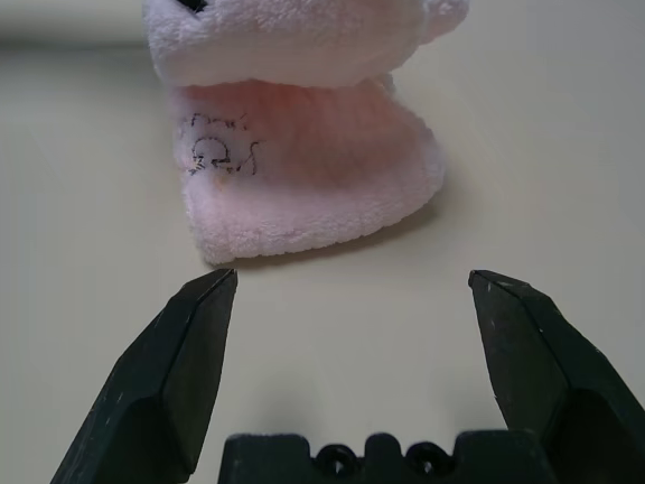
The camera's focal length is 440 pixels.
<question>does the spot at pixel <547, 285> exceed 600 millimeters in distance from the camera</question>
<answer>No.</answer>
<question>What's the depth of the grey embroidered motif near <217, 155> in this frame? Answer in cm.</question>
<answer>About 23.2 centimeters from the camera.</answer>
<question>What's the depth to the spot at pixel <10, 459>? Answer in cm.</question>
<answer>It's roughly 14.9 centimeters from the lens.</answer>
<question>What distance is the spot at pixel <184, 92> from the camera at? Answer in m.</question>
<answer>Roughly 0.255 meters from the viewpoint.</answer>
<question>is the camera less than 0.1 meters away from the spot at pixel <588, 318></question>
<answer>No.</answer>
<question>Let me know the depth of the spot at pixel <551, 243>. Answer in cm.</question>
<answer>About 26.0 centimeters from the camera.</answer>
